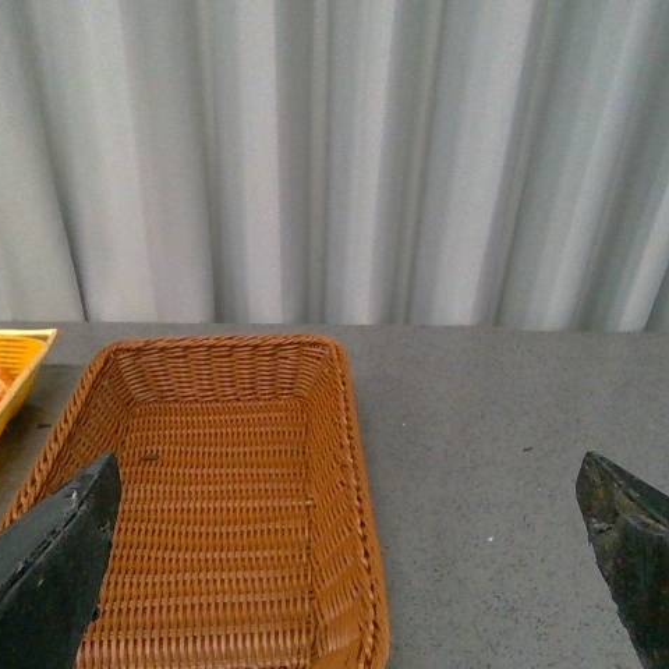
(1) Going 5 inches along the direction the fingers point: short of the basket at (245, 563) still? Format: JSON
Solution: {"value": true}
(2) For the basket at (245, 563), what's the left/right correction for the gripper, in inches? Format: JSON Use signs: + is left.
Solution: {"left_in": 1.6}
